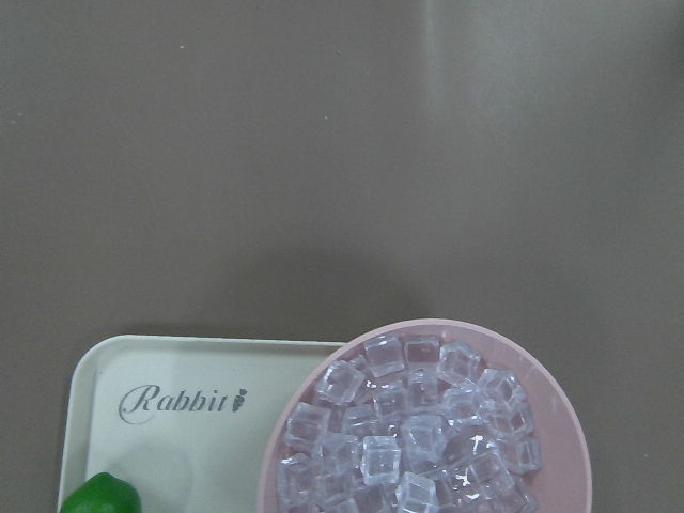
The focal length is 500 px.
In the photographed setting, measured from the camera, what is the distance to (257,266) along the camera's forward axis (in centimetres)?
37.9

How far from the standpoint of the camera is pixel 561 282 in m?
0.42

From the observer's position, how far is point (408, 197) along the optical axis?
40.5 centimetres

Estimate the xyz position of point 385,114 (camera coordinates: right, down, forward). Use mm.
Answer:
(35, -119, 408)

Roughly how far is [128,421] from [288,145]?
23.5 centimetres

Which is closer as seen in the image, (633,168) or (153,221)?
(153,221)

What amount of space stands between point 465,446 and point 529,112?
28.2 cm

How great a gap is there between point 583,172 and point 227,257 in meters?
0.31

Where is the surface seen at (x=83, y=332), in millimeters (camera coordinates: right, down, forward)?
(-184, 52, 353)

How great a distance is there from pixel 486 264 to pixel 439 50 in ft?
0.61

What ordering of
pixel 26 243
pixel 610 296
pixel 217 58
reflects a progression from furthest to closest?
pixel 610 296 > pixel 217 58 > pixel 26 243

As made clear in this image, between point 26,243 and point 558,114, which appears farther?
point 558,114

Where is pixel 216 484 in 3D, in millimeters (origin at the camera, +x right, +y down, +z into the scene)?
(-90, 161, 356)

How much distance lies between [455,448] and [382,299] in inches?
4.75

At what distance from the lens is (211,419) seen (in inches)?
14.20

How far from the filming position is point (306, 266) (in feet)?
1.26

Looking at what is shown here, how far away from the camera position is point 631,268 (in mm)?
432

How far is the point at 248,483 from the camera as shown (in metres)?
0.36

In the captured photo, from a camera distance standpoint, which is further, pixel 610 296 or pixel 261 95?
pixel 610 296

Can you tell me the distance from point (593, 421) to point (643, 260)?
14.7cm

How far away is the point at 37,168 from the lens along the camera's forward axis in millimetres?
359

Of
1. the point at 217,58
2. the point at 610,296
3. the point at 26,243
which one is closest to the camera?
the point at 26,243

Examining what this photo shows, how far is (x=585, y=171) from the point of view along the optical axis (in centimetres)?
43.4
